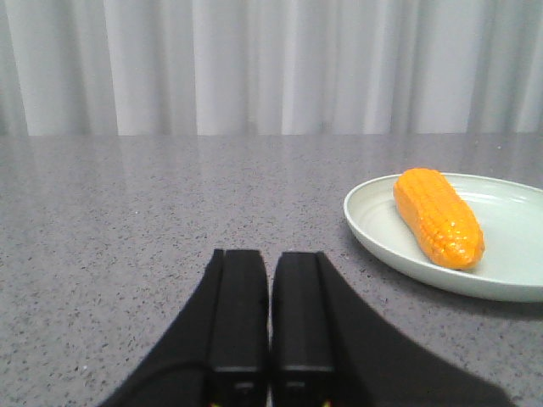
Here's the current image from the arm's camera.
Q: Can the hand, opened 3.3 inches, get around the corn? True or false?
A: true
